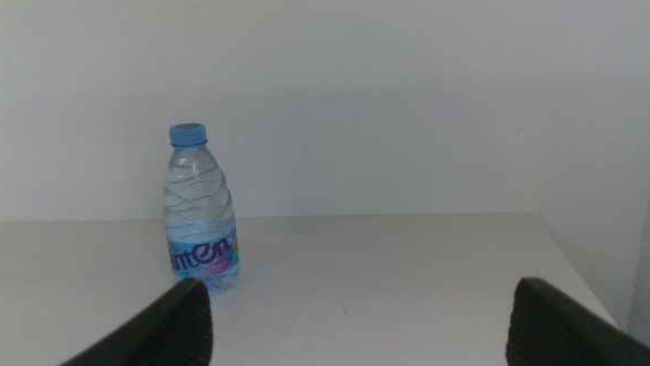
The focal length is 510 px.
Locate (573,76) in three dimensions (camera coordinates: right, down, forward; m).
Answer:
(0.288, -0.123, 0.583)

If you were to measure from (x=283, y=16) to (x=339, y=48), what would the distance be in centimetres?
7.3

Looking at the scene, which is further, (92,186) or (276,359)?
(92,186)

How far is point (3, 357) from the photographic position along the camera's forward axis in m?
0.41

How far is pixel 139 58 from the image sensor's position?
609 mm

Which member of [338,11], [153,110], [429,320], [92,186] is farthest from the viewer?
[92,186]

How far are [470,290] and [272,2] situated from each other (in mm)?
377

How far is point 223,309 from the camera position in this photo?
47.0cm

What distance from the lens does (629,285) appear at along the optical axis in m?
0.68

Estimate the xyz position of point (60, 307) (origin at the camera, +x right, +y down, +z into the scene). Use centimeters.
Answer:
(-24.7, 11.6, 48.4)

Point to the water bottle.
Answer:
(201, 216)

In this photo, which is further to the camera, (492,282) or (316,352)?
(492,282)

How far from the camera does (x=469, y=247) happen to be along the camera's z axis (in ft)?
1.86

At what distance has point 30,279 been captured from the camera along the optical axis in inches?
21.11

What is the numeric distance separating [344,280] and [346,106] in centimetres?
21.6

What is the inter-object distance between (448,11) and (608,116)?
0.757ft

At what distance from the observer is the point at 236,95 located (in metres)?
0.62

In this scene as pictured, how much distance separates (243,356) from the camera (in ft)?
1.34
